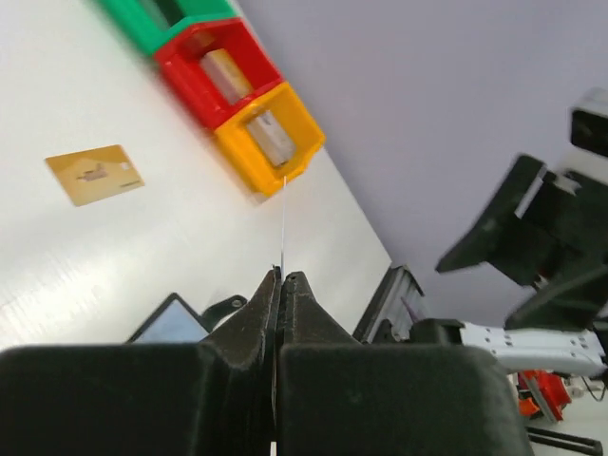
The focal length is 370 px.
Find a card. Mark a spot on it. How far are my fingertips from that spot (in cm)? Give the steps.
Where the fingertips would meet: at (290, 279), depth ≈ 14.9 cm
Card: at (93, 175), depth ≈ 37.9 cm
Forward = object depth - fingertip depth = 37.9 - 14.9 = 23.0 cm
Right of the fingertips ≈ -21.2 cm
Down from the fingertips ≈ -7.8 cm
Total distance = sqrt(forward^2 + right^2 + down^2) = sqrt(23.0^2 + (-21.2)^2 + (-7.8)^2) = 32.2 cm
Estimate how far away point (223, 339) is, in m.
0.08
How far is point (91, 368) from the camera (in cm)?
3.2
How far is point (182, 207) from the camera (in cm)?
45.2
